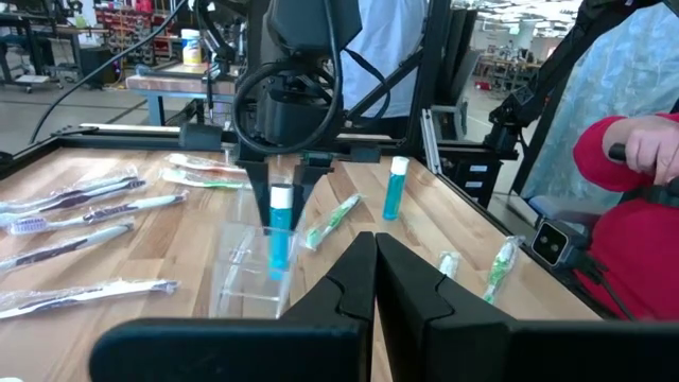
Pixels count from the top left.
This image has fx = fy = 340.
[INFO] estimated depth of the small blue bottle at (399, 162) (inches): 20.4
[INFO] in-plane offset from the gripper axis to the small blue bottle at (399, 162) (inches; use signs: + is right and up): 2.9, -3.0
